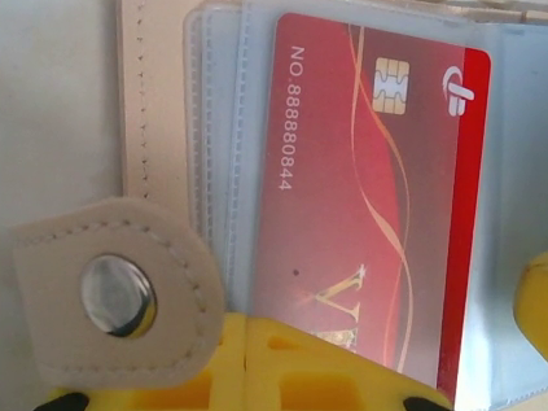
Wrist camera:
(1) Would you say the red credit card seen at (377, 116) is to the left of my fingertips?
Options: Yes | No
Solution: No
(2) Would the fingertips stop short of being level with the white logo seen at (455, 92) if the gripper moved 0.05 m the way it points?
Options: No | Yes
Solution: No
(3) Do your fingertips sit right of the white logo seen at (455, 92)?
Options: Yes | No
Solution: No
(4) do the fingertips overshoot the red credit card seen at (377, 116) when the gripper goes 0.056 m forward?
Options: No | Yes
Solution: Yes
